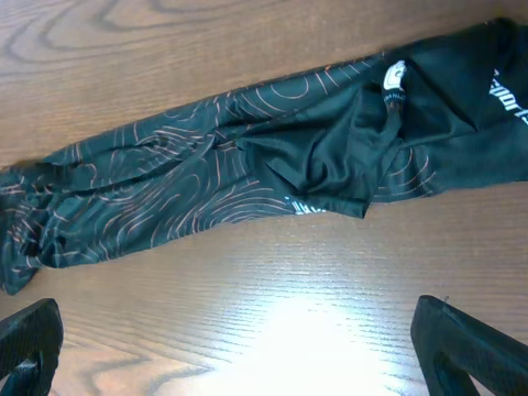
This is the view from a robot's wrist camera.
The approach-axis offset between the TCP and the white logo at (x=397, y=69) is 9.0 inches.
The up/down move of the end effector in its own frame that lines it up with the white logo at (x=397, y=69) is 1.8 inches up.
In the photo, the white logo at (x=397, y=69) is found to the right of the gripper.
